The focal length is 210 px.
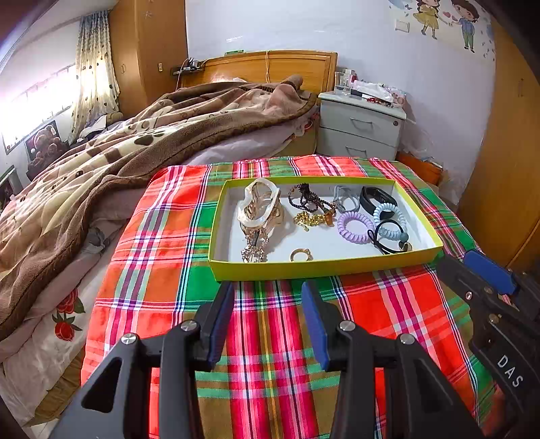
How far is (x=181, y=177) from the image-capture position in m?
0.35

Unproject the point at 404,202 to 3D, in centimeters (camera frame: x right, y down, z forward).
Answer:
(21.6, -4.6, 27.1)

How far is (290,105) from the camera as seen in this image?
755mm

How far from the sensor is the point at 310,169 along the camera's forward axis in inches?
13.99

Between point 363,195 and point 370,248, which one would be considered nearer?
point 370,248

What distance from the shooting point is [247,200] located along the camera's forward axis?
250mm

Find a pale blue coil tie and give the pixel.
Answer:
[388, 215]

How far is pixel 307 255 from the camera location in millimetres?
228

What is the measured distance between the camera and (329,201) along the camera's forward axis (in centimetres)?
30.2

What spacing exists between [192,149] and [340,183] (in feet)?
1.31

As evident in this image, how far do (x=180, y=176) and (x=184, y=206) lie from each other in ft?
0.31

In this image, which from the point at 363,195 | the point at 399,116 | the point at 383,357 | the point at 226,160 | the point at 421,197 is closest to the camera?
the point at 383,357

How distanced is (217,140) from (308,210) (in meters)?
0.40

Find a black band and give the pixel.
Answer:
(377, 196)

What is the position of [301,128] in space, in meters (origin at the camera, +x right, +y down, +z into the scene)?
(0.152, -0.455, 0.824)

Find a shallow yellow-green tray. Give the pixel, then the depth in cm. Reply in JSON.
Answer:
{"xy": [303, 269], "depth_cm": 19.6}

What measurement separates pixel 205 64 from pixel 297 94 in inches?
45.92

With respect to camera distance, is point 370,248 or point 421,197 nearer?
point 370,248

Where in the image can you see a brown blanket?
(101,175)

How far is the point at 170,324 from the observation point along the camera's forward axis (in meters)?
0.17

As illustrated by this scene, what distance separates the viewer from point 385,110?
65.7 centimetres

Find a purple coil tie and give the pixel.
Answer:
[354, 226]

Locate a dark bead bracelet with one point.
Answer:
(308, 199)
